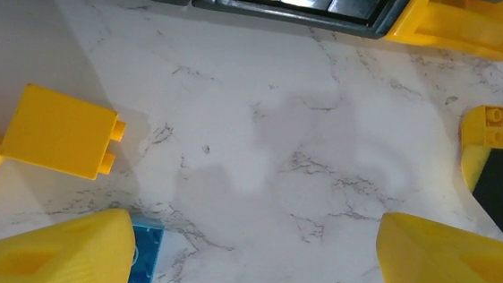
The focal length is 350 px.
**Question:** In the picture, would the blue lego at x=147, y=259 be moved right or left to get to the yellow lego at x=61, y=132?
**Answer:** left

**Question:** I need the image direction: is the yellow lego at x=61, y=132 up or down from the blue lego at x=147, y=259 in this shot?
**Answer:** up

